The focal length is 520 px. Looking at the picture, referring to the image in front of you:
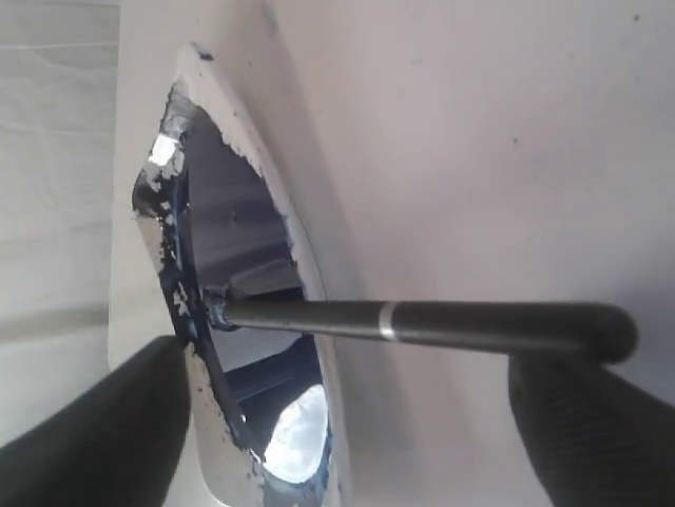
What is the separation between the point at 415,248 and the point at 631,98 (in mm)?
78

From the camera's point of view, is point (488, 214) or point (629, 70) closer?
point (629, 70)

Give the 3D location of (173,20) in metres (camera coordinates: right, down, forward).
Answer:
(-0.109, -0.141, 0.352)

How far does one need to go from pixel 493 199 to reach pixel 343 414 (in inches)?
4.38

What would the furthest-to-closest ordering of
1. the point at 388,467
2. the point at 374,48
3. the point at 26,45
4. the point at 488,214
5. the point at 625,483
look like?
the point at 26,45 → the point at 388,467 → the point at 374,48 → the point at 488,214 → the point at 625,483

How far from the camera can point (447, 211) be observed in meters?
0.151

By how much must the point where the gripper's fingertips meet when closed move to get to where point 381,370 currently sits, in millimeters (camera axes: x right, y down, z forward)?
(15, 19, 75)

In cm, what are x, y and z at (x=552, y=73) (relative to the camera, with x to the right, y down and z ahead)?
(4.8, -3.5, 11.7)

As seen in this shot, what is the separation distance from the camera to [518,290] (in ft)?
0.438

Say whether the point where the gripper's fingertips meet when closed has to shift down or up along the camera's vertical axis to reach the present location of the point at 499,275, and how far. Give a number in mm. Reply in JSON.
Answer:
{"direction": "up", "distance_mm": 22}

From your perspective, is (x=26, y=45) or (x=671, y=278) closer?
(x=671, y=278)

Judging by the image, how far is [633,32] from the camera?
0.100 meters

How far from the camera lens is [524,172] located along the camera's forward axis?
0.126m

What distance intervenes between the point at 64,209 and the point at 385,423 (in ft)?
2.260

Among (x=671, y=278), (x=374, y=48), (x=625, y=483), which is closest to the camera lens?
(x=625, y=483)

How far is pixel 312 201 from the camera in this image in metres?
0.220

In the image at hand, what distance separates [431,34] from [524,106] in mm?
38

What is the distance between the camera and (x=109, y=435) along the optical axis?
0.085m

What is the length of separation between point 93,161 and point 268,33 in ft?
1.792

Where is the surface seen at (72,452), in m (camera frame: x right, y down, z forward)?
(-0.038, 0.032, 0.075)

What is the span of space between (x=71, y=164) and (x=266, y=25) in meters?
0.551

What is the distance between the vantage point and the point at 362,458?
0.218 metres

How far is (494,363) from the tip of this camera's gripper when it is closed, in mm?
49

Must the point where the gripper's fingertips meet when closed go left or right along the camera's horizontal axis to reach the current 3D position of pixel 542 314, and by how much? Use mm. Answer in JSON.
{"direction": "right", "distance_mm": 32}

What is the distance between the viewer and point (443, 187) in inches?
5.95

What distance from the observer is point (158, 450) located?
104 millimetres
